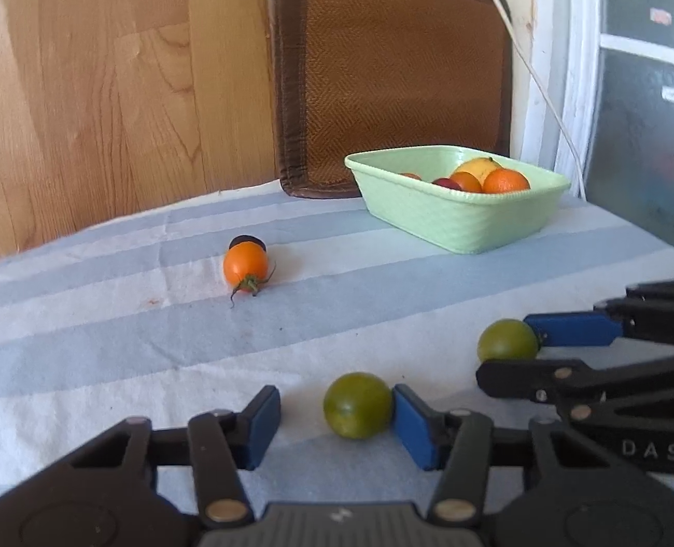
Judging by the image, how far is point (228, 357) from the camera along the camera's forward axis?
0.193m

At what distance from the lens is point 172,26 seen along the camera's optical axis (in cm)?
34.5

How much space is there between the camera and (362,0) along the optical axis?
0.385 metres

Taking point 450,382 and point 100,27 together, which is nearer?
point 450,382

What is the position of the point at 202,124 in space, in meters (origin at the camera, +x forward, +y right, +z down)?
(0.419, -0.159, -0.181)

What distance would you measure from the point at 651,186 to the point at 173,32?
0.661 m

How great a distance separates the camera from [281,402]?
0.167 m

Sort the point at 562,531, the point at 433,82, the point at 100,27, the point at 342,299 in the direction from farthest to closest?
the point at 433,82 > the point at 100,27 > the point at 342,299 > the point at 562,531

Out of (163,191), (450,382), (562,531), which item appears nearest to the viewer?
(562,531)

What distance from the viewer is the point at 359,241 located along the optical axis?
315 millimetres

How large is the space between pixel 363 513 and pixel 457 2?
58.6 centimetres

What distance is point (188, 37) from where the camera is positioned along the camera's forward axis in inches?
14.14

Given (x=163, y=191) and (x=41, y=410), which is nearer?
(x=41, y=410)

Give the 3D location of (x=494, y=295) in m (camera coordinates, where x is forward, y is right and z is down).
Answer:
(0.240, 0.104, 0.013)

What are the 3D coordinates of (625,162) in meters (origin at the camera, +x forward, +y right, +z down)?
(0.454, 0.438, -0.181)

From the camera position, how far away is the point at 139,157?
1.338ft

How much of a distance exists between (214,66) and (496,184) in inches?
13.18

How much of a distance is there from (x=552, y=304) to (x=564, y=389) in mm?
125

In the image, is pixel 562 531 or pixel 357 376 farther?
pixel 357 376

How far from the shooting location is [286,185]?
1.567 ft

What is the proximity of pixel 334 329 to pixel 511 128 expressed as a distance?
562 millimetres

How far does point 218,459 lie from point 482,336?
0.145m

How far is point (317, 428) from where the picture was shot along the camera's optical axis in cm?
15.5
